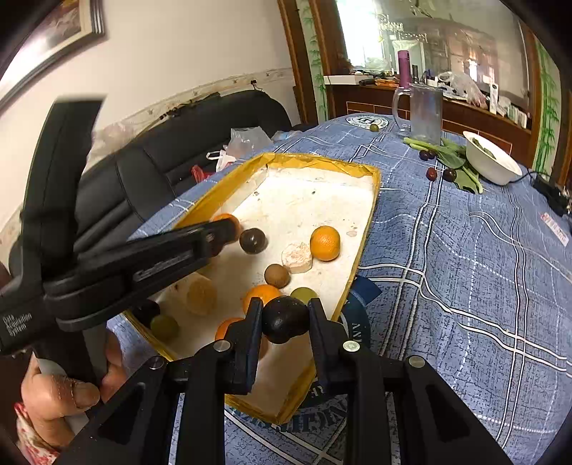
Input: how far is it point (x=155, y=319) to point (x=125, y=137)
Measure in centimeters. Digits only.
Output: 101
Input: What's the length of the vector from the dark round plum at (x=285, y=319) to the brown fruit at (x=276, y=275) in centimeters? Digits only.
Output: 8
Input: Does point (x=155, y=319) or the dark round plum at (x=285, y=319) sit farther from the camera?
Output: point (x=155, y=319)
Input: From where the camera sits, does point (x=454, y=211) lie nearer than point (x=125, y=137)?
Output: yes
